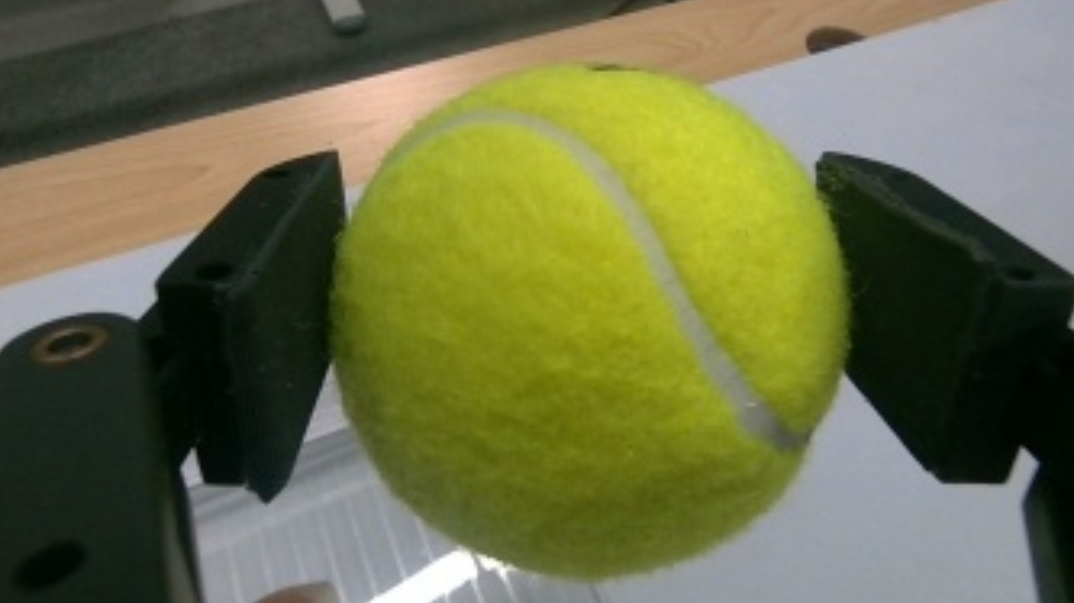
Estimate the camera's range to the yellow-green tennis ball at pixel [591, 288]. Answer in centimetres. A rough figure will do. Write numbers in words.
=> eight centimetres
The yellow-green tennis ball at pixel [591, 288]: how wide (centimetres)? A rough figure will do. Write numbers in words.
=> seven centimetres
